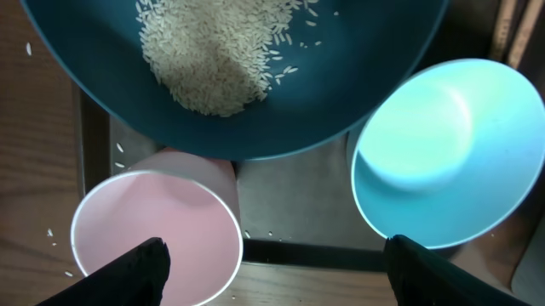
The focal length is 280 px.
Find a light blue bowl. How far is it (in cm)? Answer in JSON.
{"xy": [447, 153], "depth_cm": 20.8}
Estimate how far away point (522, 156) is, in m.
0.172
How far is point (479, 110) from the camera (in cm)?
18.5
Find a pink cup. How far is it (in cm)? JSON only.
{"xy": [189, 223], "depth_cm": 19.4}
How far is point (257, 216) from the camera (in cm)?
22.0
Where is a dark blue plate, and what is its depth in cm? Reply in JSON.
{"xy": [206, 136], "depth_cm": 16.2}
